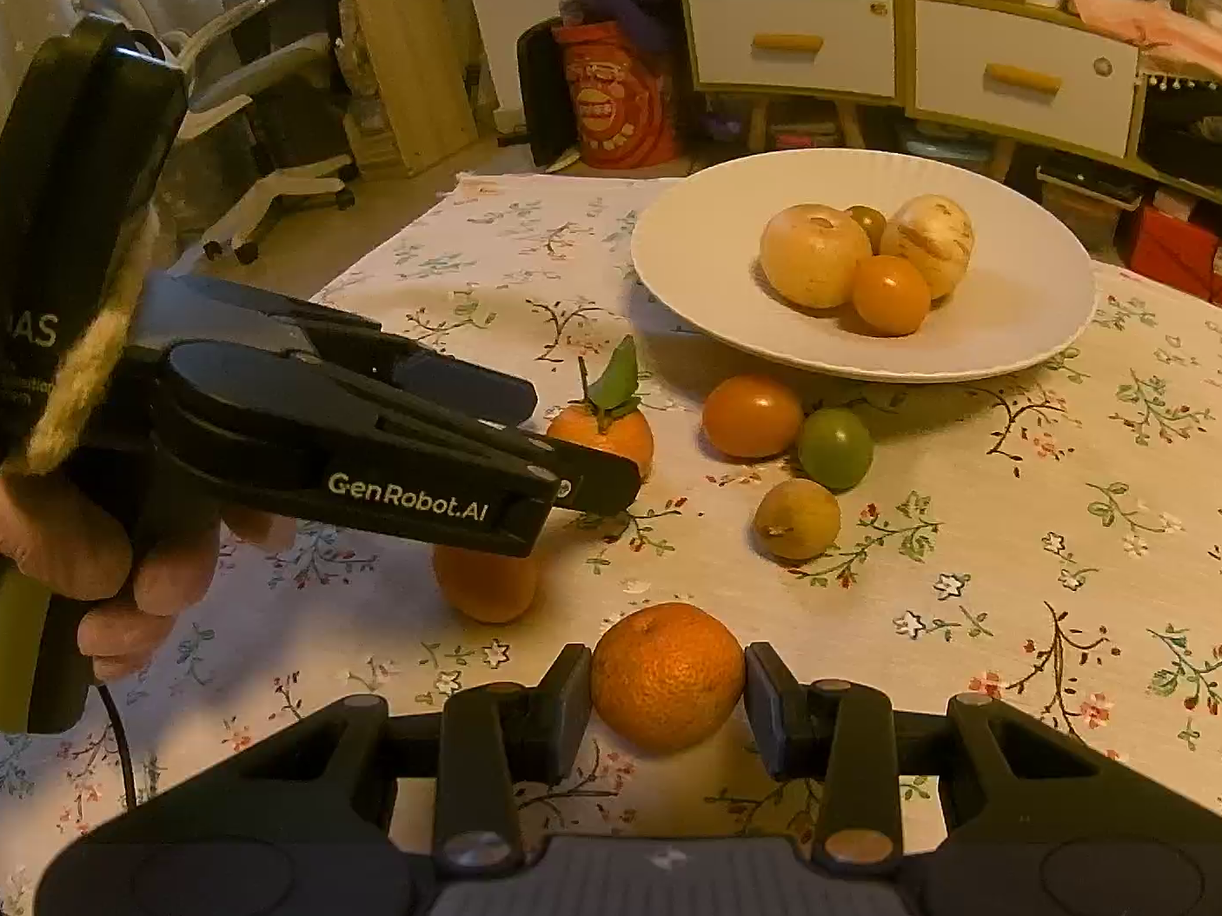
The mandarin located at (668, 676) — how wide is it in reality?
Approximately 1.3 in.
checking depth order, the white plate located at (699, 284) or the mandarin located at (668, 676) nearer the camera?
The mandarin.
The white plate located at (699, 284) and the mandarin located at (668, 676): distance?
Approximately 7.4 in.
